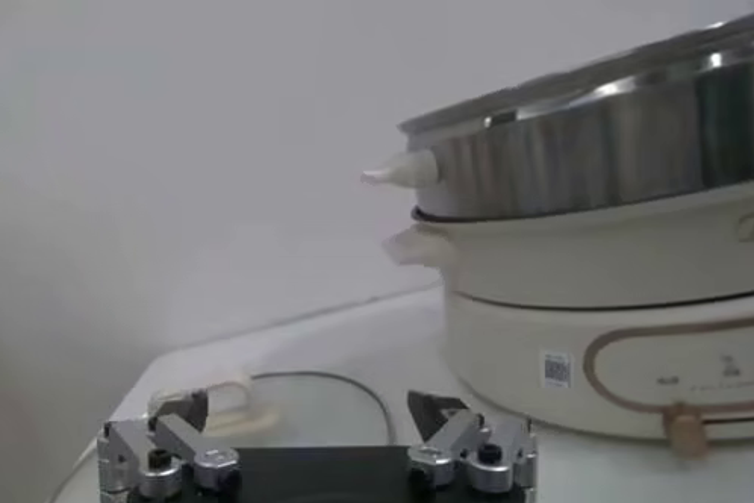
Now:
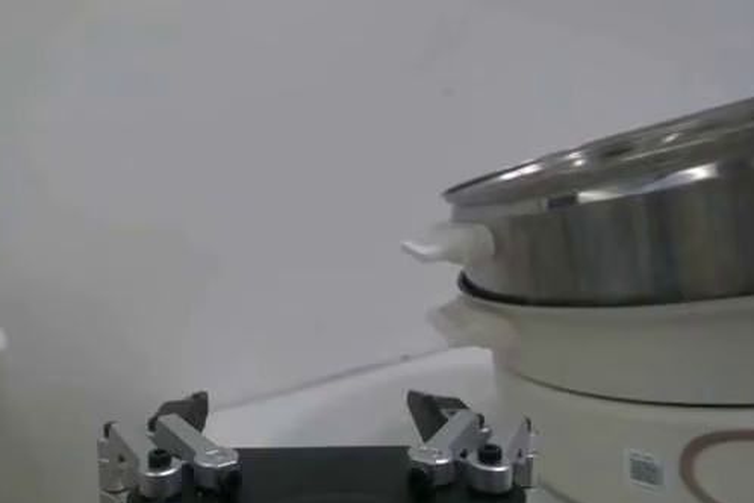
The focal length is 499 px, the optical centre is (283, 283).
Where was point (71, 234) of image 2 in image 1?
[52, 169]
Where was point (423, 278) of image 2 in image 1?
[394, 221]
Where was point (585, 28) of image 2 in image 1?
out of view
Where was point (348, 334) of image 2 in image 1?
[321, 274]
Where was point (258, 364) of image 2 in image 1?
[233, 301]
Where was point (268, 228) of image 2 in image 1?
[245, 168]
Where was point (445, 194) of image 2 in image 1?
[401, 126]
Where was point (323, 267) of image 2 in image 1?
[297, 208]
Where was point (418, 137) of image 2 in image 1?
[394, 81]
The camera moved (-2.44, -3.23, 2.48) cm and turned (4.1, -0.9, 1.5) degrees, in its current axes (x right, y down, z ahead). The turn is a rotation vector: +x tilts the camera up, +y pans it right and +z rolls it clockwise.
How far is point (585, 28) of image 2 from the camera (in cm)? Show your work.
In image 1: out of view, so can't triangulate
Depth ≈ 60.0 cm
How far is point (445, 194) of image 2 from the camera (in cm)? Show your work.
In image 1: (401, 126)
Lens distortion: small
Without the rotation = (401, 126) rotated by (-4.1, 0.9, -1.5) degrees = (403, 161)
Shift in x = 403 − 445 = -42 px
Pixels from centre = 403 − 283 = 120 px
Depth = (focal length × move right − pixels from centre × move ahead) / shift = (499 × (-2.44) − 120 × 2.48) / (-42) = (-1217.56 − 297.6) / (-42) = -1515.16 / (-42) = 36.1 cm
